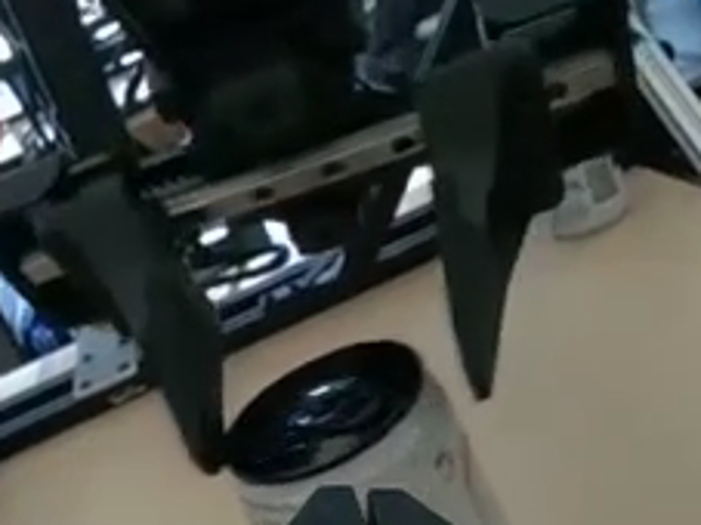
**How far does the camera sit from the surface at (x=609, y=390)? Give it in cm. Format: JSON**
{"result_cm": 50.1}

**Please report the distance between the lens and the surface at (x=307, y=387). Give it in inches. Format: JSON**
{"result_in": 9.9}

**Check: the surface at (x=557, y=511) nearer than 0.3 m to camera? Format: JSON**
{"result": false}

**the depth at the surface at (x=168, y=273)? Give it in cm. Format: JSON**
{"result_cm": 27.3}

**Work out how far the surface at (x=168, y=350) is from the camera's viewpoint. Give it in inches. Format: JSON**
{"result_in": 10.4}

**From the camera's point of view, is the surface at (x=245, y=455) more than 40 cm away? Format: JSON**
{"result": false}

